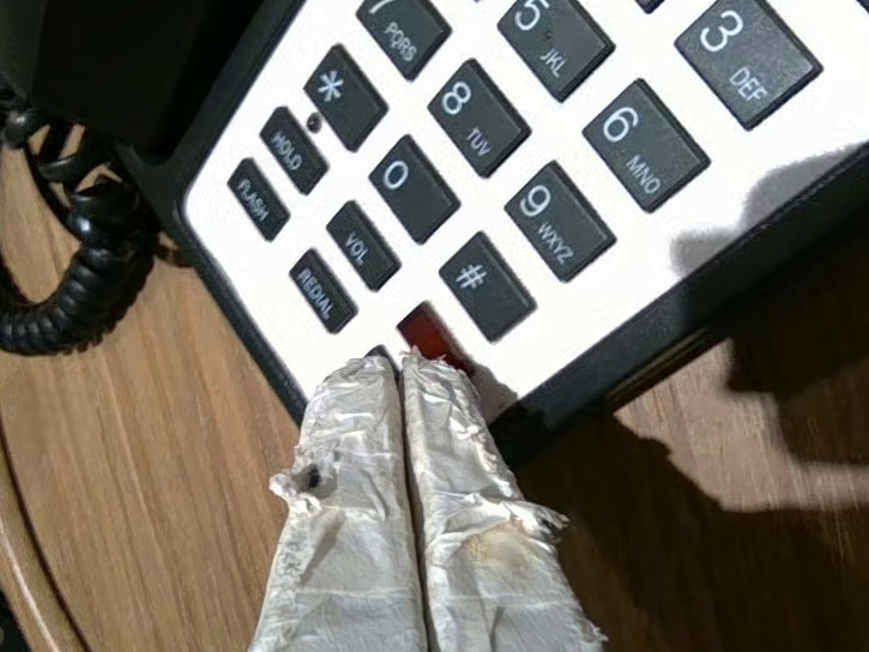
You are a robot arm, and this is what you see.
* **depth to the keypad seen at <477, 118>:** 11.5 cm
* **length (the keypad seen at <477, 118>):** 1.4 cm
